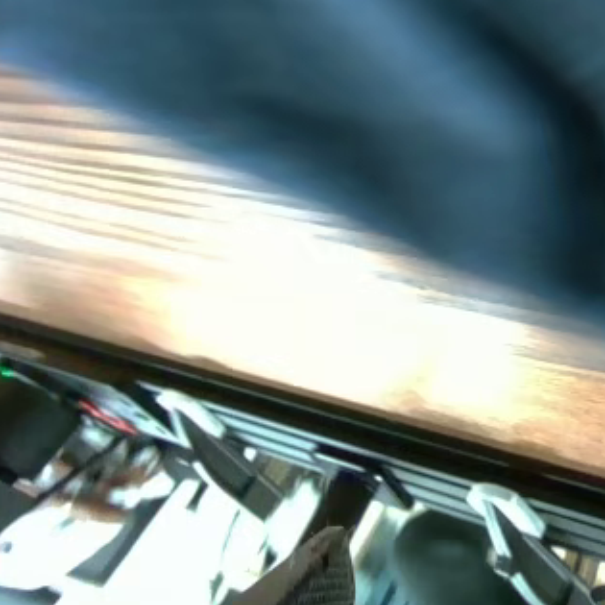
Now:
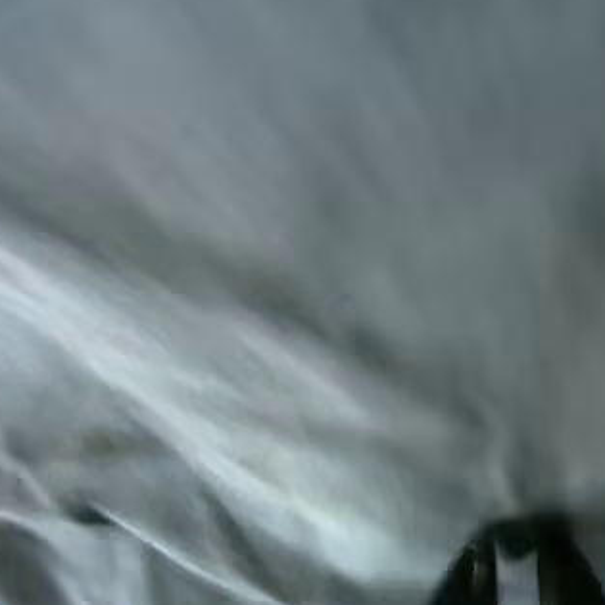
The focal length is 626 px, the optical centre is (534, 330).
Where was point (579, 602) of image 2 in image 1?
on the gripper
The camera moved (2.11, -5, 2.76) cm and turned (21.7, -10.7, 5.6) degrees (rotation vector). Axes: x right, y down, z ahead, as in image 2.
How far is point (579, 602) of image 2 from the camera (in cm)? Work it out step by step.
In image 1: it moves with the camera, so can't triangulate
Depth ≈ 6.8 cm
